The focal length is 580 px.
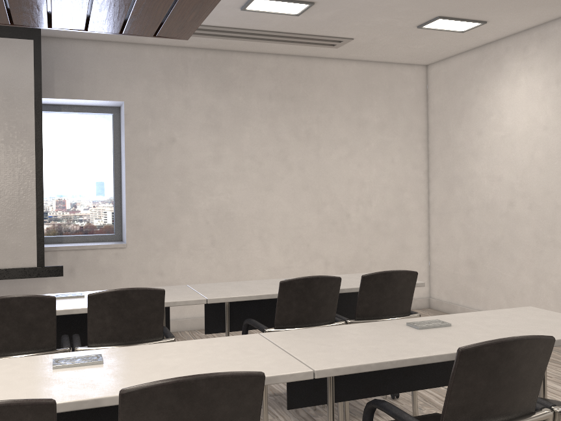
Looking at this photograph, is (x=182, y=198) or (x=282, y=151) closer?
(x=182, y=198)

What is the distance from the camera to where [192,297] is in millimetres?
3434

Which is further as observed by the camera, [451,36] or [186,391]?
[451,36]

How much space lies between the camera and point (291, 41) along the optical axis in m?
5.77

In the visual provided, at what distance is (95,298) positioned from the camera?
2.78 m

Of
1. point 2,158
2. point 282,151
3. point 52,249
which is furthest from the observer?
point 282,151

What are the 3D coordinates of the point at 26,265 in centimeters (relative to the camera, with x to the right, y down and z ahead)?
(-214, 46, 481)

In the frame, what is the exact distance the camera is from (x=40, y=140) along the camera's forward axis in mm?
4832

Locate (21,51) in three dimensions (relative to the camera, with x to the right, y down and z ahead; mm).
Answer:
(-2174, -1335, 4762)

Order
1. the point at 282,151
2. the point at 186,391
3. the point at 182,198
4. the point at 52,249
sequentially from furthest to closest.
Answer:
the point at 282,151 → the point at 182,198 → the point at 52,249 → the point at 186,391

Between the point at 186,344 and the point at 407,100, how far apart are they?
527cm

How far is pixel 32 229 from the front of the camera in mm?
4825

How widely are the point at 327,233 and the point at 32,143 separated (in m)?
3.25

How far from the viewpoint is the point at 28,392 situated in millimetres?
1781

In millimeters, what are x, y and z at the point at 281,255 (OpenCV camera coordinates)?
(6, 495, 6336)

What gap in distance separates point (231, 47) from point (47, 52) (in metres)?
1.81

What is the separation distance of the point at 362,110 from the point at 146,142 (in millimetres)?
2511

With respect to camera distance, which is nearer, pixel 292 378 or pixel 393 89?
pixel 292 378

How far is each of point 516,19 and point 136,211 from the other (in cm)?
400

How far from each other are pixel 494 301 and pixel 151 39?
436 cm

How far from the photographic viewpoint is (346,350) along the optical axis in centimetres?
223

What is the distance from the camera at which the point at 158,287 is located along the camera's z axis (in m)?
3.81

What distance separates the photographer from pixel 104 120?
6030mm
